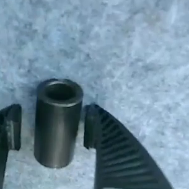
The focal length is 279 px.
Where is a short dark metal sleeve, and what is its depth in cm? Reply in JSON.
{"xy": [58, 122], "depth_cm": 10.8}
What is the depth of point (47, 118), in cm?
10.8
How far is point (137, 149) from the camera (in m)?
0.096
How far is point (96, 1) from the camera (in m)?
0.099
